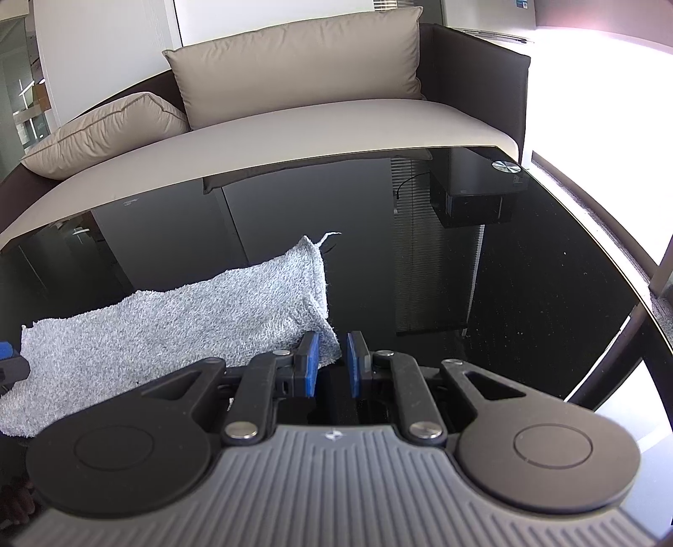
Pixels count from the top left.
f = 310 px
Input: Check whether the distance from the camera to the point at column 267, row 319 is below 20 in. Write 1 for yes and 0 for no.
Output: 1
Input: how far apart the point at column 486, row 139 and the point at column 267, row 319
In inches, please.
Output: approximately 24.8 in
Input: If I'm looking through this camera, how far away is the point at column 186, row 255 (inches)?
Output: approximately 11.1 in
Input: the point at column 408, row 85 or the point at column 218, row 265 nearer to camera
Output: the point at column 218, row 265
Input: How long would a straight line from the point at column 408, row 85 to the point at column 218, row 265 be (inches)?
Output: approximately 41.5 in
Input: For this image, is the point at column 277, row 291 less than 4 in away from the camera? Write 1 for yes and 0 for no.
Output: 0
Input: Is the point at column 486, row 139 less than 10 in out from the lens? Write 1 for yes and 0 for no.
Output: 0
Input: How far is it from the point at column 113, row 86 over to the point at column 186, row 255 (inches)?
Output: approximately 66.9 in
